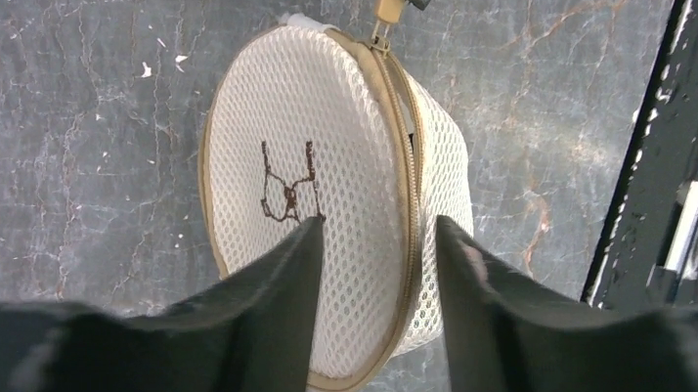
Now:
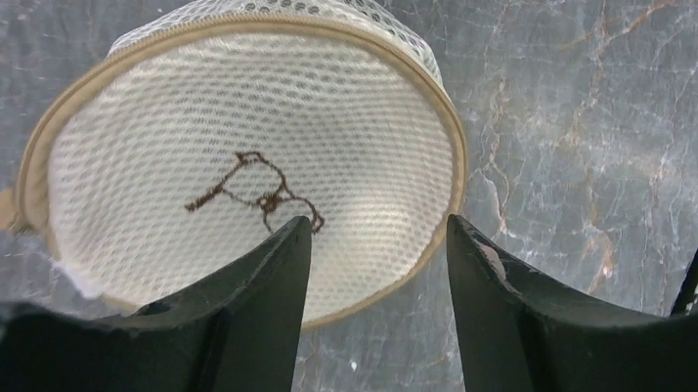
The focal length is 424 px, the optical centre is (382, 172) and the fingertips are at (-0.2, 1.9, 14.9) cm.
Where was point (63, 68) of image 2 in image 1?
[59, 83]
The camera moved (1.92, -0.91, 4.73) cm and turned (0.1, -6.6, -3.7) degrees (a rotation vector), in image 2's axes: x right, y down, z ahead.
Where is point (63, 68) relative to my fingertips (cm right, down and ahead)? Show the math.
Match in image 1: (59, 83)
Lens distortion: small
Corrected for the turn = (59, 83) rotated by (-0.1, 6.6, 3.7) degrees = (136, 73)
Parallax in x = 136 - 63 = 73 px
Pixels from centre = 136 - 382 = -246 px
Depth = (focal length * move right - pixels from centre * move ahead) / parallax = (424 * 1.92 - (-246) * 4.73) / 73 = (814.08 - (-1163.58)) / 73 = 1977.66 / 73 = 27.1 cm
Right of the camera ≈ -20.7 cm
Down from the camera ≈ -6.7 cm
From the fingertips = (right, down, depth) - fingertips = (-20.7, -6.7, 27.1) - (-0.2, 1.9, 14.9) = (-20.5, -8.6, 12.2) cm
Between the fingers? no
